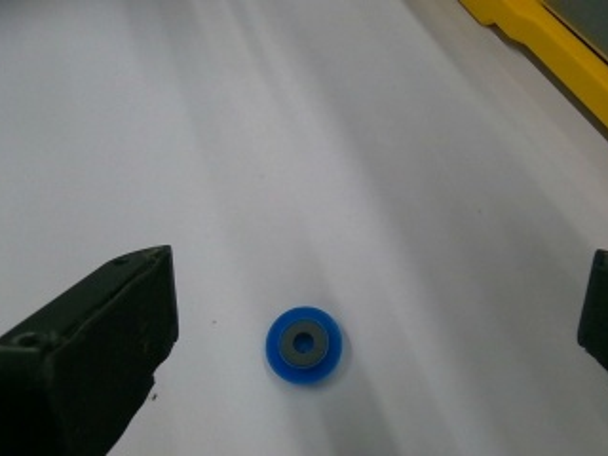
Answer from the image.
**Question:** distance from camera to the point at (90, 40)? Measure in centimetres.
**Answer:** Depth: 26.6 cm.

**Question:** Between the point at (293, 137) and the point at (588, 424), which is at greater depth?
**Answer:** The point at (293, 137) sits farther back.

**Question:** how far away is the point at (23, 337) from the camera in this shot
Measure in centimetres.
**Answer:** 6.1 cm, roughly.

